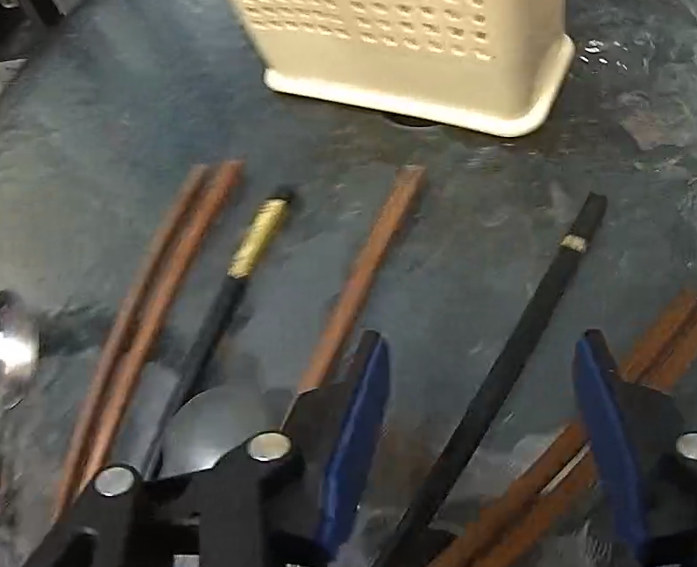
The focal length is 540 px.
Q1. Tell me the distance from the viewpoint to point (x=475, y=469). I need it in cm.
A1. In this image, the depth of point (x=475, y=469) is roughly 14.3 cm.

Q2. How far off is point (x=328, y=538) from whoever took this picture (cm)?
A2. The camera is separated from point (x=328, y=538) by 7.3 cm.

Q3. Which is at less depth: point (x=274, y=271) or point (x=36, y=106)?
A3. Out of point (x=274, y=271) and point (x=36, y=106), closest to the camera is point (x=274, y=271).

Q4. Camera-to-point (x=245, y=249) range (cm)?
A4. From where the picture was taken, point (x=245, y=249) is about 19.5 cm away.

Q5. Out of point (x=267, y=9) and point (x=24, y=94), which one is the farther away?
A5. Between point (x=267, y=9) and point (x=24, y=94), the object deeper in the scene is point (x=24, y=94).

